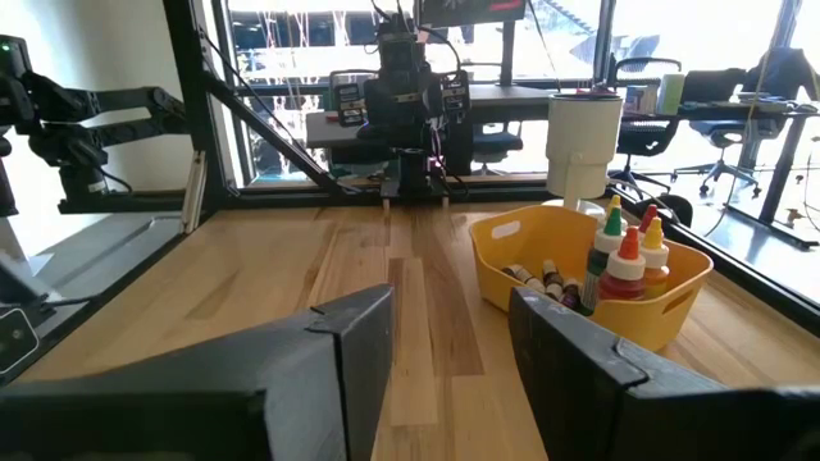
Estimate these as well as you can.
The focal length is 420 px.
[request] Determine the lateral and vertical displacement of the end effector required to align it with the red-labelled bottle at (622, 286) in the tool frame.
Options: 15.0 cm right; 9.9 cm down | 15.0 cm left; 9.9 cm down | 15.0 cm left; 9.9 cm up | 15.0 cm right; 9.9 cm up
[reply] 15.0 cm right; 9.9 cm down
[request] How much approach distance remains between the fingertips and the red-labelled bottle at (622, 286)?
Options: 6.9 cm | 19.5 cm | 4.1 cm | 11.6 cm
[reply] 19.5 cm
